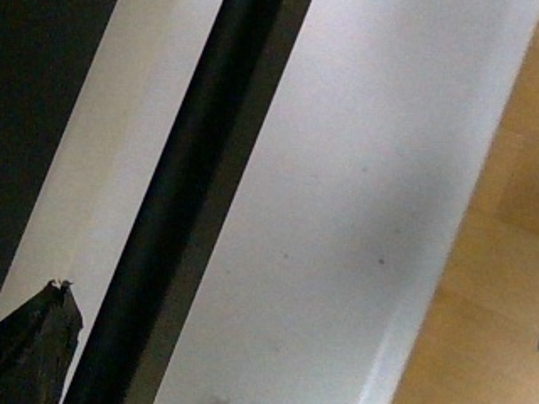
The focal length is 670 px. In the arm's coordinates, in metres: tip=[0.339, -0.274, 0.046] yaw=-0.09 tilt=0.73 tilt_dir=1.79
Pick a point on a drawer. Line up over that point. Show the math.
Drawer: at (393, 159)
Going straight down, the gripper lands at: (400, 278)
Offset right in the picture: about -0.002 m
Offset up in the picture: about 0.043 m
Picture right, in the arm's axes = (cos(yaw), sin(yaw)) = (cos(-0.09), sin(-0.09)) = (0.996, -0.090)
Picture up, in the arm's axes = (-sin(yaw), cos(yaw)) = (0.090, 0.996)
Move = offset right * picture right + offset up * picture up = -0.002 * (0.996, -0.090) + 0.043 * (0.090, 0.996) = (0.002, 0.043) m
Target = tip + move = (0.339, -0.274) + (0.002, 0.043) = (0.341, -0.231) m
Distance to move = sqrt(0.002^2 + 0.043^2) = 0.043 m
Lined up before the move (within 0.02 m)? 0.043 >= 0.02, so no
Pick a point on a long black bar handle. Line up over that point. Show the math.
Long black bar handle: at (189, 159)
Going straight down, the gripper lands at: (400, 278)
Offset right in the picture: about -0.017 m
Offset up in the picture: about 0.018 m
Picture right, in the arm's axes = (cos(yaw), sin(yaw)) = (cos(-0.09), sin(-0.09)) = (0.996, -0.090)
Picture up, in the arm's axes = (-sin(yaw), cos(yaw)) = (0.090, 0.996)
Move = offset right * picture right + offset up * picture up = -0.017 * (0.996, -0.090) + 0.018 * (0.090, 0.996) = (-0.015, 0.019) m
Target = tip + move = (0.339, -0.274) + (-0.015, 0.019) = (0.324, -0.255) m
Distance to move = sqrt((-0.015)^2 + 0.019^2) = 0.024 m
Lined up before the move (within 0.02 m)? 0.024 >= 0.02, so no
